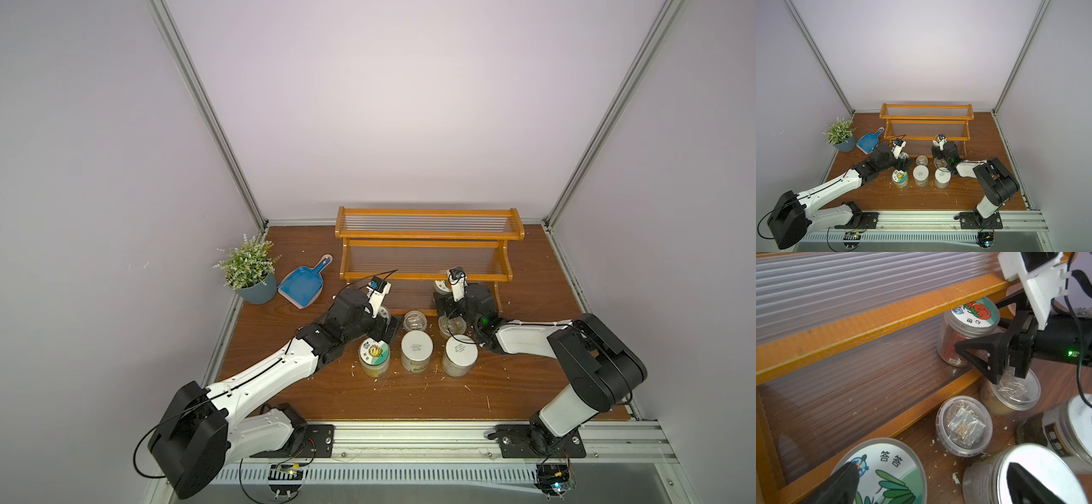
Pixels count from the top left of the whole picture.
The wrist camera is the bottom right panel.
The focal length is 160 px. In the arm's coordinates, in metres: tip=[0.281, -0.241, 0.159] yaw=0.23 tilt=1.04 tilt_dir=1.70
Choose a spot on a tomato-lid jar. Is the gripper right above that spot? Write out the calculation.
Tomato-lid jar: pixel (967, 330)
Where the gripper would land: (919, 467)
Offset right in the image ≈ 0.062 m
Offset up in the image ≈ 0.160 m
Image right, in the arm's axes = (cos(yaw), sin(yaw)) = (cos(0.23), sin(0.23)) = (0.974, 0.228)
Image up, in the arm's axes = (-sin(yaw), cos(yaw)) = (-0.228, 0.974)
Move = offset right × image right + offset up × image up = 0.062 × (0.974, 0.228) + 0.160 × (-0.228, 0.974) = (0.024, 0.170) m
New position = tip + move = (0.281, -0.241) + (0.024, 0.170) = (0.305, -0.071) m
Length of the move = √(0.024² + 0.170²) = 0.172 m
Lined up (within 0.02 m)? 0.172 ≥ 0.02, so no
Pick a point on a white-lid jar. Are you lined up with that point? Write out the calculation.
White-lid jar: pixel (1039, 471)
Where the gripper would land: (919, 467)
Offset right in the image ≈ 0.112 m
Offset up in the image ≈ -0.003 m
Image right, in the arm's axes = (cos(yaw), sin(yaw)) = (cos(0.23), sin(0.23)) = (0.974, 0.228)
Image up, in the arm's axes = (-sin(yaw), cos(yaw)) = (-0.228, 0.974)
Move = offset right × image right + offset up × image up = 0.112 × (0.974, 0.228) + (-0.003) × (-0.228, 0.974) = (0.110, 0.023) m
New position = tip + move = (0.281, -0.241) + (0.110, 0.023) = (0.391, -0.218) m
Length of the move = √(0.110² + 0.023²) = 0.112 m
Lined up (within 0.02 m)? 0.112 ≥ 0.02, so no
